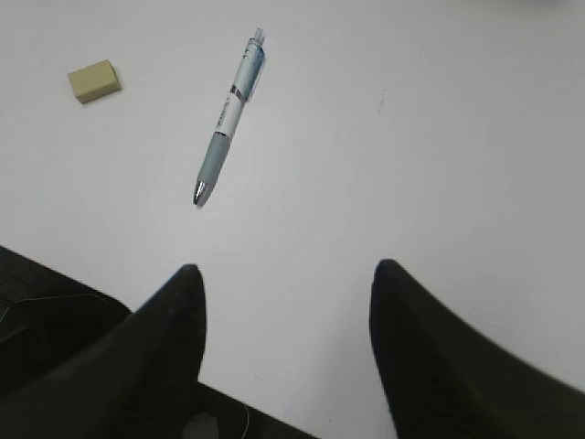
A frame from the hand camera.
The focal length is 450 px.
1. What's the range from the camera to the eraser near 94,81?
32.9 centimeters
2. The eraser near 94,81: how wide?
2.3 centimeters
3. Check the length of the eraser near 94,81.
3.4 centimeters
